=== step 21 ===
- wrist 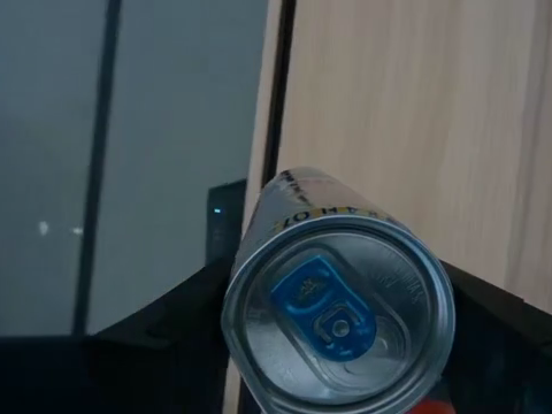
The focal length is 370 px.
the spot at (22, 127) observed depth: 65.7 inches
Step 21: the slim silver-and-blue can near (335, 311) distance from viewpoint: 3.1 inches
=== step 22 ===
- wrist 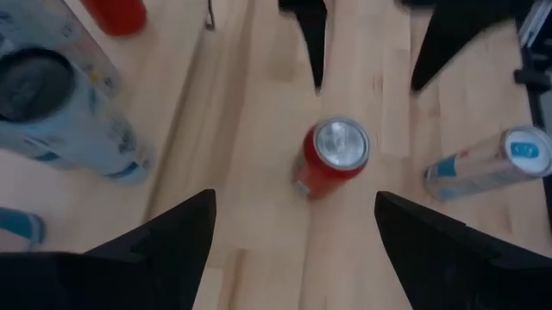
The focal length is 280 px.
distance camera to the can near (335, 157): 10.1 inches
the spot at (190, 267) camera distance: 3.1 inches
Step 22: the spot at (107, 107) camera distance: 8.2 inches
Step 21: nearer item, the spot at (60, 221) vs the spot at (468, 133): the spot at (468, 133)
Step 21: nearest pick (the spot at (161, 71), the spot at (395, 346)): the spot at (395, 346)
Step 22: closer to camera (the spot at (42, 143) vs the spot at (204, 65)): the spot at (42, 143)
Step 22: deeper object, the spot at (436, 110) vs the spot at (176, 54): the spot at (436, 110)
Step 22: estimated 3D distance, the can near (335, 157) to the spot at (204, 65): 10.5 inches
